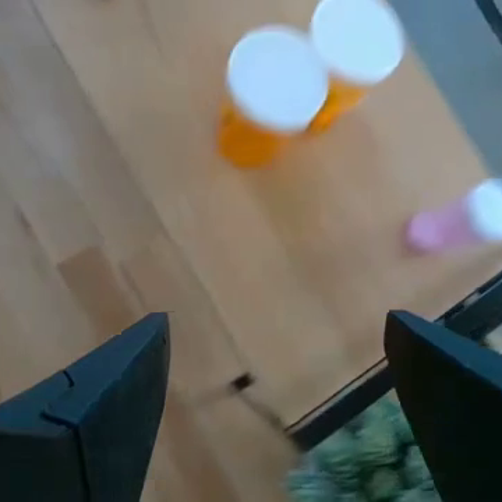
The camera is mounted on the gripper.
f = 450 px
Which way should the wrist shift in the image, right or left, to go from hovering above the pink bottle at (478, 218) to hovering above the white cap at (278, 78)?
Left

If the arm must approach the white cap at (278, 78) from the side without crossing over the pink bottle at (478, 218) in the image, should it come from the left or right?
Left

